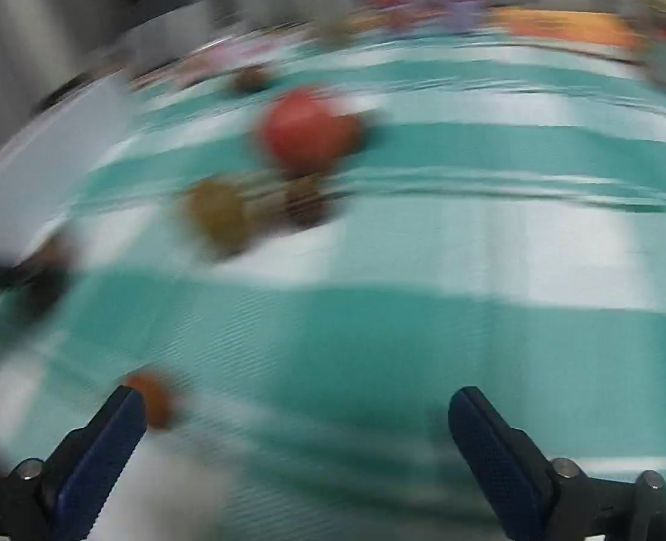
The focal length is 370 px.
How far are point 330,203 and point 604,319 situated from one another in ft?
0.569

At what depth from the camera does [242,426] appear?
0.145 m

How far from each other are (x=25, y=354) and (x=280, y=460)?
230mm

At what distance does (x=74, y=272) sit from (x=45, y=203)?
0.603 ft

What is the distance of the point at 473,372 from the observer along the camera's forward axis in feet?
0.460

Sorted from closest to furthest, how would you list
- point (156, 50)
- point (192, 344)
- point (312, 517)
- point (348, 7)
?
point (312, 517)
point (192, 344)
point (348, 7)
point (156, 50)

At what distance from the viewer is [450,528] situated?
10.1 cm

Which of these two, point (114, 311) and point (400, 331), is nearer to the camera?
point (400, 331)

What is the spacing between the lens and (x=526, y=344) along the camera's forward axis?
0.142m

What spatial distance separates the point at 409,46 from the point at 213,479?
0.540 meters

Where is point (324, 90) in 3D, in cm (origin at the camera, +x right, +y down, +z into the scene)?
(-0.6, -20.2, 38.0)

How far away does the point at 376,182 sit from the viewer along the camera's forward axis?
0.788ft

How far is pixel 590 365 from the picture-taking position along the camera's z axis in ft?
0.414

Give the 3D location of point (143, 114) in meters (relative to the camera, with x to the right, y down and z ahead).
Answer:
(-0.323, -0.277, 0.541)

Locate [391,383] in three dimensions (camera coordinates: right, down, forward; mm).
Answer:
(25, 46, 146)

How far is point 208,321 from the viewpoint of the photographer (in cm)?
19.0

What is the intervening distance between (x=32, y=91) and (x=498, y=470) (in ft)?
9.472

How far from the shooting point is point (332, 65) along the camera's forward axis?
1.453 ft

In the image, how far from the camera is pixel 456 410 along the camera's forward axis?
0.348ft

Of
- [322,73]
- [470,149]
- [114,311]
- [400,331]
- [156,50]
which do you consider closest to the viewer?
[400,331]

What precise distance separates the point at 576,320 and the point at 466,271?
0.061m

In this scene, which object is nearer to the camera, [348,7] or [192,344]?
[192,344]

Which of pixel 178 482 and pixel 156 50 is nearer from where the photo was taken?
pixel 178 482
